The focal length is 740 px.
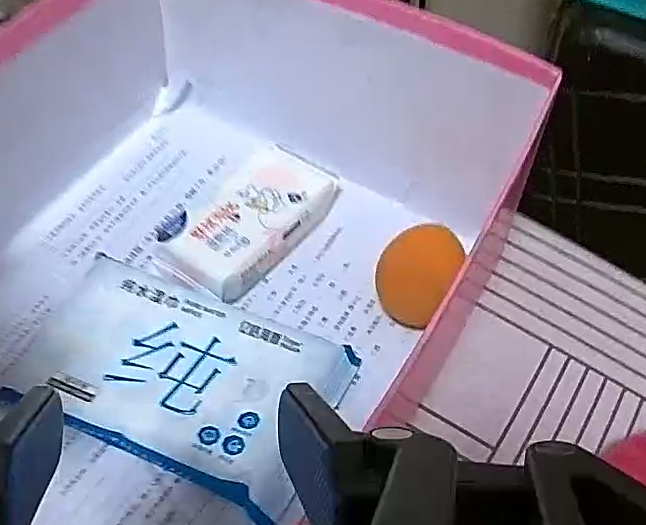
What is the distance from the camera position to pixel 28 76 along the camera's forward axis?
0.968ft

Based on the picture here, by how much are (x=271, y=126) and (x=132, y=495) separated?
198 millimetres

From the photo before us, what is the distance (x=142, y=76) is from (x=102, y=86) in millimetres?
32

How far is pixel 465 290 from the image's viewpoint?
0.774ft

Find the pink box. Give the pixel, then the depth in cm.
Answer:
(509,184), 23.6 cm

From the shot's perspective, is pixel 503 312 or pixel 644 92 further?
pixel 644 92

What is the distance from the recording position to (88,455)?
0.901 feet

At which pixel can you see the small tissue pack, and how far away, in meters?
[246,234], 0.323 meters

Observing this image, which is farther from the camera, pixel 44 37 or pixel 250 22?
pixel 250 22

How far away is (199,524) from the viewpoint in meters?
0.261

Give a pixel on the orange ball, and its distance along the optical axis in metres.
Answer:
[419,286], 0.309 metres

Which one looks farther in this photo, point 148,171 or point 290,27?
point 148,171

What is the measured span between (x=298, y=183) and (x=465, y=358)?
0.111 m

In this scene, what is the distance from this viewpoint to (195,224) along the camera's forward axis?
0.324 m

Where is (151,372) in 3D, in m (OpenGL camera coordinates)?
(-0.066, -0.043, -0.282)

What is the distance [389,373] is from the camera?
1.016 ft

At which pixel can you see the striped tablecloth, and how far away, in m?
(639, 344), 0.331 m

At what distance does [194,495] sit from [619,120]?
69.3 centimetres

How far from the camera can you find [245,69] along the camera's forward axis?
0.360 m

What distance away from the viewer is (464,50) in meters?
0.290

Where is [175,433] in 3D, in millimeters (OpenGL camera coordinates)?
(-52, -63, -264)
